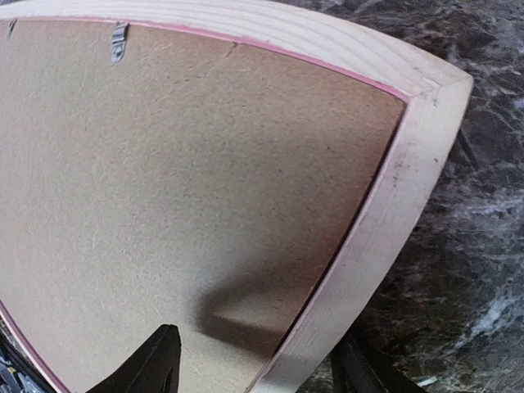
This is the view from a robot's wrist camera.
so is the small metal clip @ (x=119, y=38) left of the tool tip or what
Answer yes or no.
Yes.
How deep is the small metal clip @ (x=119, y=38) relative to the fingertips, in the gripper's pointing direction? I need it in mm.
62 mm in the pointing direction.
